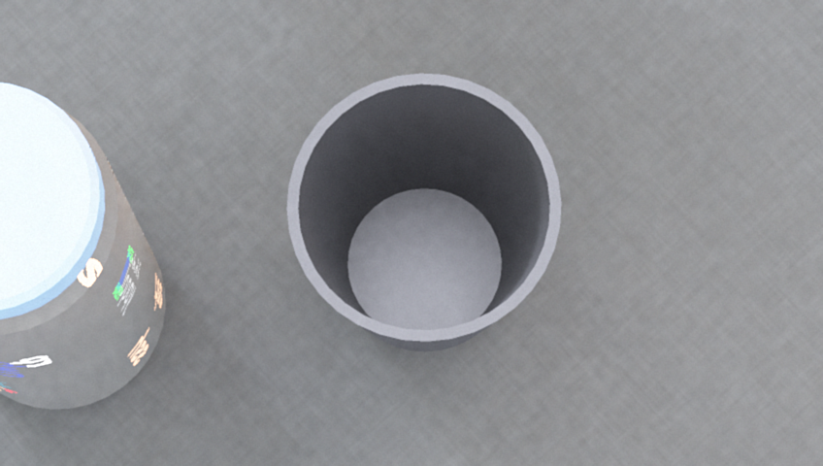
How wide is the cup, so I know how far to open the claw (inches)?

Roughly 2.9 inches.

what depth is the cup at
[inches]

I'd say 32.1 inches.

